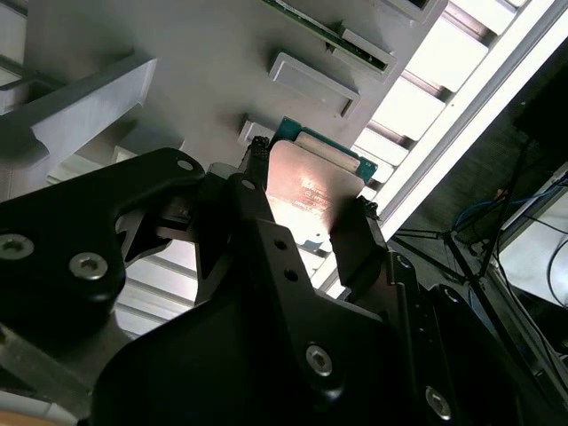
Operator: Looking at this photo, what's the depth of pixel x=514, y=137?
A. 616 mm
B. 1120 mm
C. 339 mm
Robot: B
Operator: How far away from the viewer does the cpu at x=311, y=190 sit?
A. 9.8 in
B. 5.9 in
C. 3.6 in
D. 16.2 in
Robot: B
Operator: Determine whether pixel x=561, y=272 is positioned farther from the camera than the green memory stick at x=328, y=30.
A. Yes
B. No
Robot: A
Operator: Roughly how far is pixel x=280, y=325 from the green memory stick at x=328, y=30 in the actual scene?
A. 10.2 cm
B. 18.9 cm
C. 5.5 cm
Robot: B
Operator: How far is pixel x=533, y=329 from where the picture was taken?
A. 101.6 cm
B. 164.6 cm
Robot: A
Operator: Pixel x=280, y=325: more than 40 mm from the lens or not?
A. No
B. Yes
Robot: B
